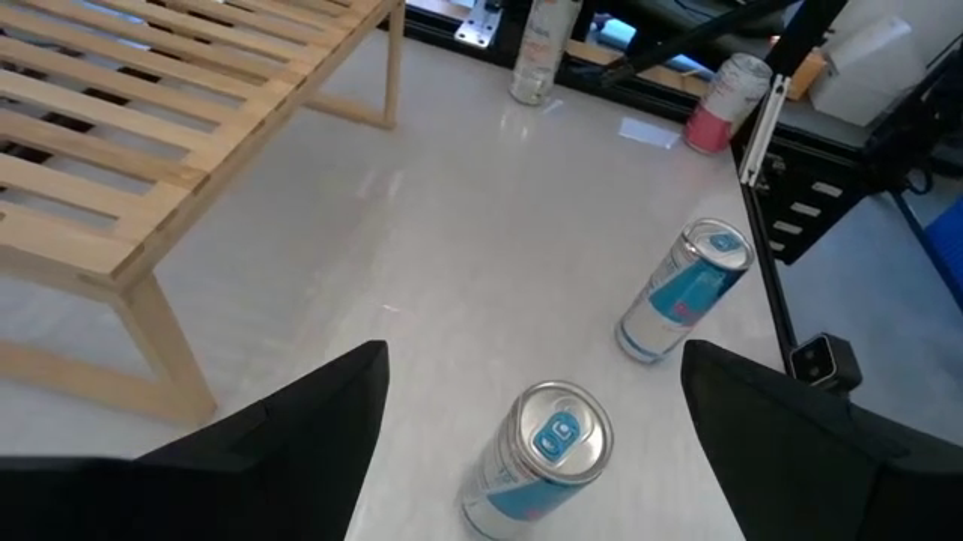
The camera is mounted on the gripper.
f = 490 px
> From end to end, how long is the blue-and-silver can located at x=710, y=257?
[1] 40 cm
[2] 14 cm
[3] 8 cm
[4] 24 cm
2
> Before the grasp: does the red-sided can located at x=741, y=83 fit within a 4.7 cm grip aperture?
[1] No
[2] Yes
1
> How wide must the gripper open to fit around the blue-and-silver can located at x=710, y=257?
[1] 2 cm
[2] 5 cm
2
